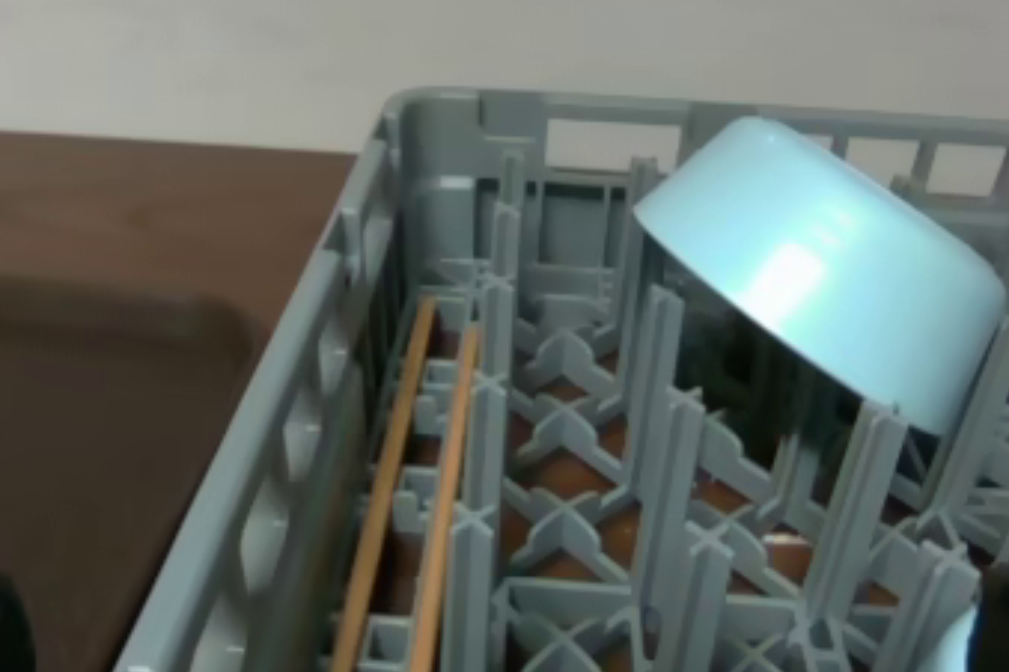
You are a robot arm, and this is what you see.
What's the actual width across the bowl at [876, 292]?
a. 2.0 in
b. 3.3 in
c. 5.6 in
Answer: a
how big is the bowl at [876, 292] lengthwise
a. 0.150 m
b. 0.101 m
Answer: b
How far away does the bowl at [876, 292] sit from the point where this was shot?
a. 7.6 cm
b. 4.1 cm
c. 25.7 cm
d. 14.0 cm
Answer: c
